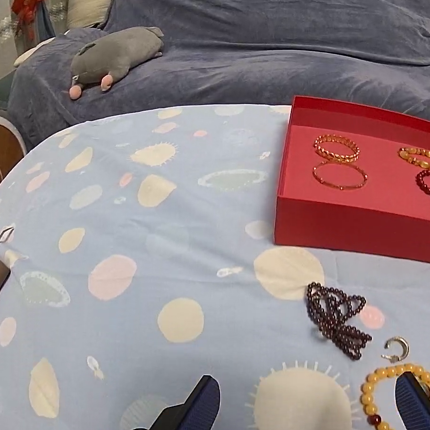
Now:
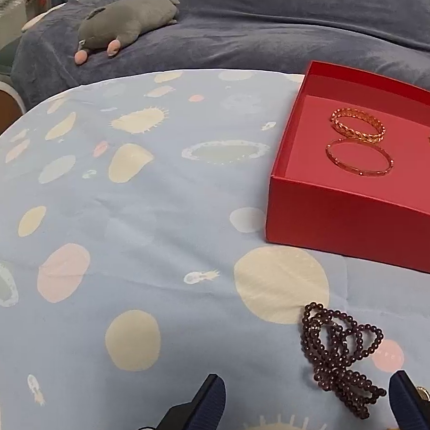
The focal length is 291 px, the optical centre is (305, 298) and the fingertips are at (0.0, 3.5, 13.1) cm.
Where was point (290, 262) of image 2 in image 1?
[293, 257]
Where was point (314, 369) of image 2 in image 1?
[318, 328]
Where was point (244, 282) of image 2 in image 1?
[262, 273]
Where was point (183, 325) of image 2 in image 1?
[219, 306]
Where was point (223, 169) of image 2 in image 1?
[234, 193]
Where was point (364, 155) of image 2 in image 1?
[343, 173]
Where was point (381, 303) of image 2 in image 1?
[363, 281]
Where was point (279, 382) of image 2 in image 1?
[293, 339]
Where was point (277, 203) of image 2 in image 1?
[280, 215]
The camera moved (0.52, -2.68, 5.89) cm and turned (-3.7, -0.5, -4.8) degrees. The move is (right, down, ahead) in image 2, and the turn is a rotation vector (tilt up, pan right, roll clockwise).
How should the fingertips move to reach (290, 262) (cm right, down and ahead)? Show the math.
Same point in image 1: (293, 257)
Lens distortion: small
With the camera's turn undone = (293, 257) rotated by (3.7, 0.5, 4.8) degrees = (300, 237)
Parallax in y = 237 − 262 = -25 px
Pixels from centre = 237 − 298 = -61 px
Depth = (focal length × move down − pixels from centre × move ahead) / parallax = (291 × (-2.68) − (-61) × 5.89) / (-25) = (-779.88 − (-359.29)) / (-25) = -420.59 / (-25) = 16.8 cm
Right of the camera = (x − centre x) × depth / focal length = (290 − 305) × 16.8 / 291 = -0.9 cm
Down from the camera = (y − centre y) × depth / focal length = (262 − 298) × 16.8 / 291 = -2.1 cm
From the fingertips = (right, down, depth) − fingertips = (-0.9, -2.1, 16.8) − (0.0, 3.5, 13.1) = (-0.9, -5.6, 3.7) cm
Is that point where the fingertips would close? no
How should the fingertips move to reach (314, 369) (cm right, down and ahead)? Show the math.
Same point in image 1: (318, 328)
Lens distortion: small
With the camera's turn undone = (318, 328) rotated by (3.7, 0.5, 4.8) degrees = (319, 310)
Parallax in y = 310 − 369 = -59 px
Pixels from centre = 310 − 298 = 12 px
Depth = (focal length × move down − pixels from centre × move ahead) / parallax = (291 × (-2.68) − 12 × 5.89) / (-59) = (-779.88 − 70.68) / (-59) = -850.56 / (-59) = 14.4 cm
Right of the camera = (x − centre x) × depth / focal length = (314 − 305) × 14.4 / 291 = 0.4 cm
Down from the camera = (y − centre y) × depth / focal length = (369 − 298) × 14.4 / 291 = 3.5 cm
From the fingertips = (right, down, depth) − fingertips = (0.4, 3.5, 14.4) − (0.0, 3.5, 13.1) = (0.4, 0.0, 1.3) cm
Is that point where the fingertips would close? maybe
